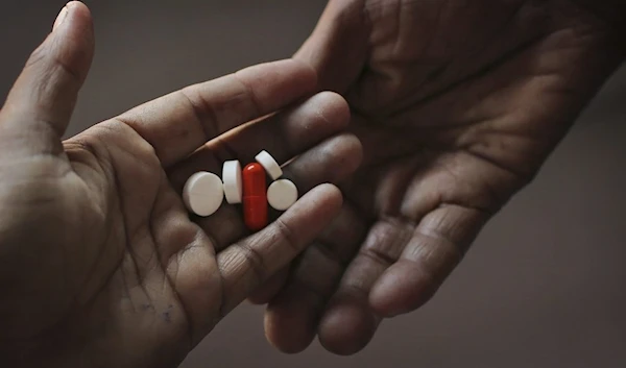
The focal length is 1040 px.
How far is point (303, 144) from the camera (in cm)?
32.6
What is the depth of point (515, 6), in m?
0.34
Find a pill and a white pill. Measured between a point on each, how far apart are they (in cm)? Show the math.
Pill: pixel (255, 197), depth ≈ 31.2 cm
White pill: pixel (203, 193), depth ≈ 30.8 cm
Gap across the image ≈ 1.5 cm
Depth gap = 31.2 - 30.8 = 0.4 cm
Distance = √(gap across the image² + depth gap²) = √(1.5² + 0.4²) = 1.6 cm
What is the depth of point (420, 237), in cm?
31.7
